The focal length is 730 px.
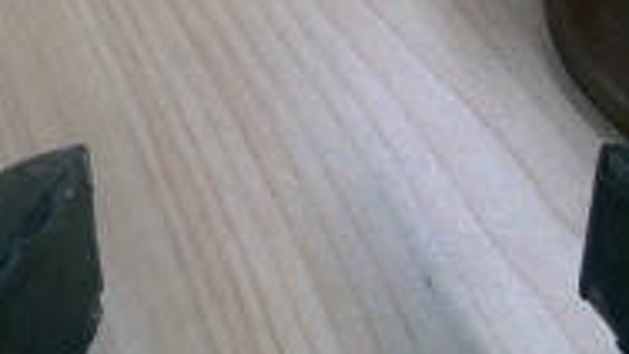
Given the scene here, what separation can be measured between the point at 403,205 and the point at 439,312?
0.025 meters

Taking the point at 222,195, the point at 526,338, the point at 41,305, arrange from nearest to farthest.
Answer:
1. the point at 41,305
2. the point at 526,338
3. the point at 222,195

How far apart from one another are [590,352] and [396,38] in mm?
87

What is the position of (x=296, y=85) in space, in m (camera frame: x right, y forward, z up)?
(-0.005, 0.183, 0.023)

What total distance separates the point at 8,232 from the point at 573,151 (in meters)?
0.131

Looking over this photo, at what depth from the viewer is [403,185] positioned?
0.554ft

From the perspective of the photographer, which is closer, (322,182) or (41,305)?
(41,305)

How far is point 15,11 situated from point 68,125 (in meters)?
0.044

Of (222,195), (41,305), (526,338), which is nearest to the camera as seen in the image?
(41,305)

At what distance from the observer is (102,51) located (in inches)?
7.63

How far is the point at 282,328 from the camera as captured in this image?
0.518 feet

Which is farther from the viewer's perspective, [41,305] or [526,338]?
[526,338]

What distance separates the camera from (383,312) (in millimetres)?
157

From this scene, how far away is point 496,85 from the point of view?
177mm

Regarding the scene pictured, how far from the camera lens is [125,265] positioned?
168 millimetres

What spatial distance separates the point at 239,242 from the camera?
0.548 feet

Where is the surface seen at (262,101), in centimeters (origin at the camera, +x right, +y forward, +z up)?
(-1.3, 18.2, 1.9)

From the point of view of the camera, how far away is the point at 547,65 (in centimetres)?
17.8

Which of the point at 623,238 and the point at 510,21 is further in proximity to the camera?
the point at 510,21

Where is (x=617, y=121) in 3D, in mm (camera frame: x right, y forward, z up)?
(68, 166, 13)

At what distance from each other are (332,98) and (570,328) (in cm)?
7.5

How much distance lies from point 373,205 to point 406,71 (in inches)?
1.44

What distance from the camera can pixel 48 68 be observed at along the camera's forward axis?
0.194 m
